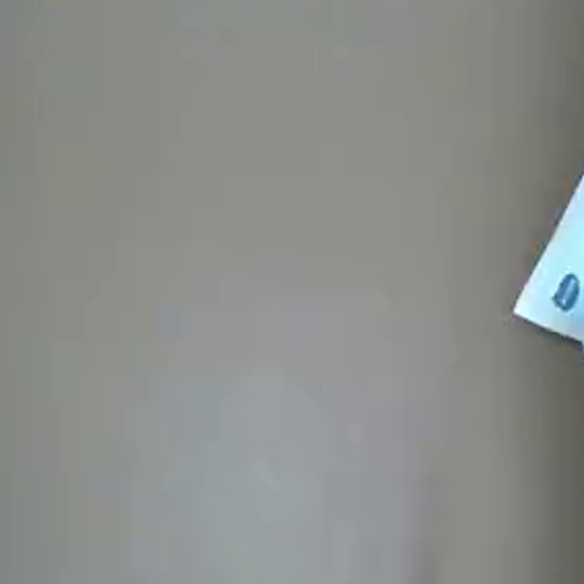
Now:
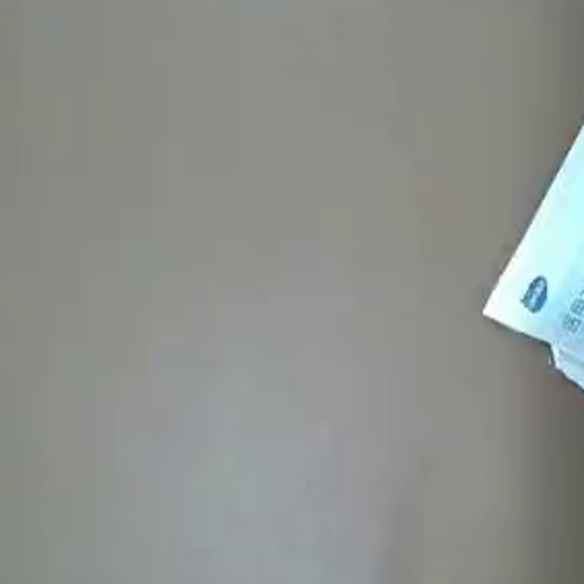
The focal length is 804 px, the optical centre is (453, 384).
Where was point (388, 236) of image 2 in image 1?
[416, 236]
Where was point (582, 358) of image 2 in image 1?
out of view
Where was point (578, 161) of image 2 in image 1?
out of view
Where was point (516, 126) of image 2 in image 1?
[544, 122]
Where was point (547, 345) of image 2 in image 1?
[579, 344]
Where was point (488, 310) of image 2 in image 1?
[518, 309]
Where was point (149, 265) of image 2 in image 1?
[175, 271]
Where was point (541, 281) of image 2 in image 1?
[572, 279]
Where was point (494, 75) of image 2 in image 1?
[520, 70]
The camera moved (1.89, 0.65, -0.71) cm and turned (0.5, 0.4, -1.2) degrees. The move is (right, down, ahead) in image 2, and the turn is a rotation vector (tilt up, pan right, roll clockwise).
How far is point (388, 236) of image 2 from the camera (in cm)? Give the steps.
Match in image 1: (416, 236)
Lens distortion: small
With the camera's turn undone = (416, 236) rotated by (-0.5, -0.4, 1.2) degrees = (413, 242)
Disparity in x = 413 - 388 = 25 px
Pixels from centre = 413 - 453 = -40 px
Depth = (focal length × move right - pixels from centre × move ahead) / disparity = (804 × 1.89 - (-40) × (-0.71)) / 25 = (1519.56 - 28.4) / 25 = 1491.16 / 25 = 59.6 cm
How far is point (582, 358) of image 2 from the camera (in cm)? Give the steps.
Match in image 1: out of view, so can't triangulate
Estimated depth ≈ 59.4 cm
